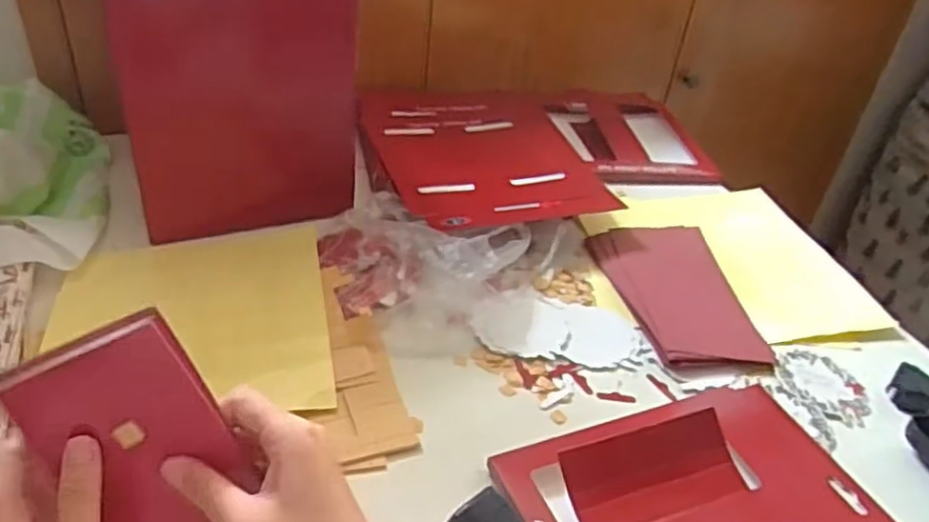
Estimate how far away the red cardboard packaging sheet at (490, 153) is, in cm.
76.7
